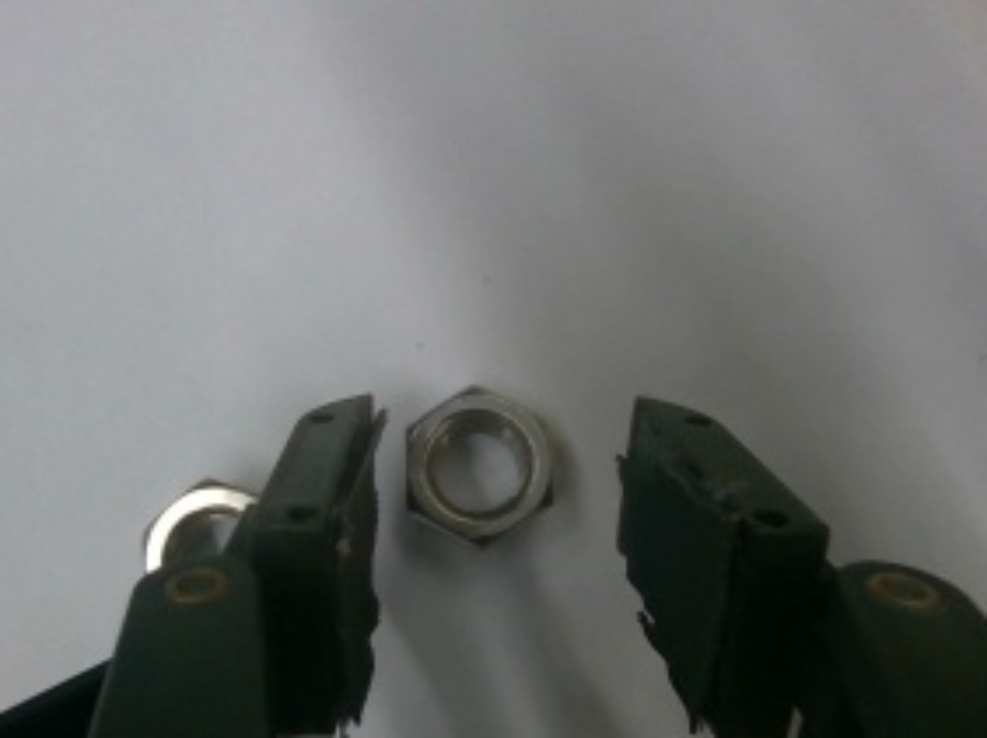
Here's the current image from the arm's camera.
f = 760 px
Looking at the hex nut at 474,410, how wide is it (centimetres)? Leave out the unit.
2.0
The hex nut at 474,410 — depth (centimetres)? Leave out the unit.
11.1
